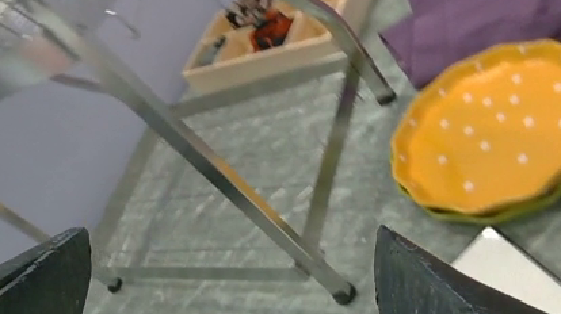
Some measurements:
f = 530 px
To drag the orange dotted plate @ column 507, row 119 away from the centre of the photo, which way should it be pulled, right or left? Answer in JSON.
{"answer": "right"}
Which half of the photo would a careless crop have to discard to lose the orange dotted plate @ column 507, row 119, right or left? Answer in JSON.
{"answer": "right"}
